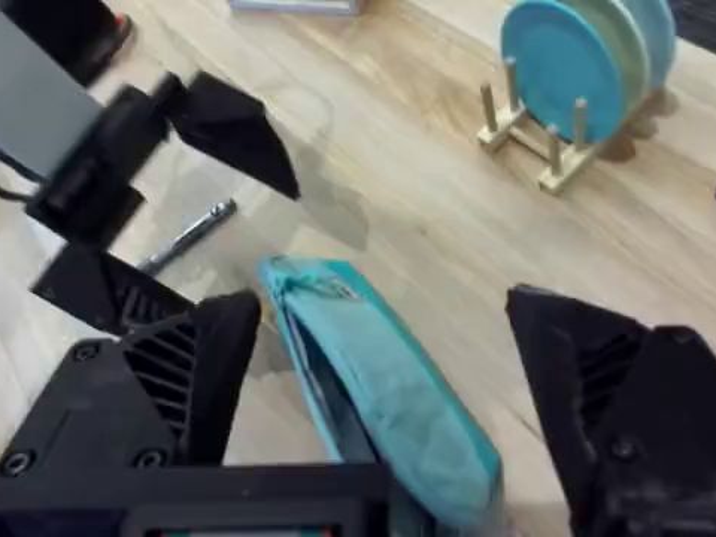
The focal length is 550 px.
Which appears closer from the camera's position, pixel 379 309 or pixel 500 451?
pixel 500 451

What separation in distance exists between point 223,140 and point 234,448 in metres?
0.242

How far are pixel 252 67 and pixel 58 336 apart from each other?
342mm

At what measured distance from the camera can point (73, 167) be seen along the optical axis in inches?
13.06

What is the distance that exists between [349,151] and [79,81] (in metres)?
0.230

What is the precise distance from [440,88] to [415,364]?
0.272m

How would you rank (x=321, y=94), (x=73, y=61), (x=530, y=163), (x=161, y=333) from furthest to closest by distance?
(x=321, y=94) → (x=530, y=163) → (x=73, y=61) → (x=161, y=333)

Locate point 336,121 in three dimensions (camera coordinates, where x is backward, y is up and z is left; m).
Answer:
(-0.527, 0.142, 0.021)

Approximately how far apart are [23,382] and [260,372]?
0.263 m

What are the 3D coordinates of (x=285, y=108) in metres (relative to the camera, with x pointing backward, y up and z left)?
(-0.559, 0.164, 0.074)

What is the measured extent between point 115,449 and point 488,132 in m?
0.393

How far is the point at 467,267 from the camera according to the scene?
0.424m

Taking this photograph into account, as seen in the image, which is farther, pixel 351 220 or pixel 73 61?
pixel 351 220

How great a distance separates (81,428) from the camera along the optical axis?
0.390 ft

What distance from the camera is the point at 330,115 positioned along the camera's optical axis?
1.751 feet

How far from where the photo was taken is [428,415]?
0.317m

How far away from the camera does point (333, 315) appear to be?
1.143ft

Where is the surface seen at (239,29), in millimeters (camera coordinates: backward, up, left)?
(-633, 277, 137)

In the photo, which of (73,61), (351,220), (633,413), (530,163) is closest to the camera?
(633,413)

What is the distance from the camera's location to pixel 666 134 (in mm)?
405

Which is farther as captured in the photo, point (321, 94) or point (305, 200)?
point (321, 94)

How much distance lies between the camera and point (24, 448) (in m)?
0.115

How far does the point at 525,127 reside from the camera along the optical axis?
446mm
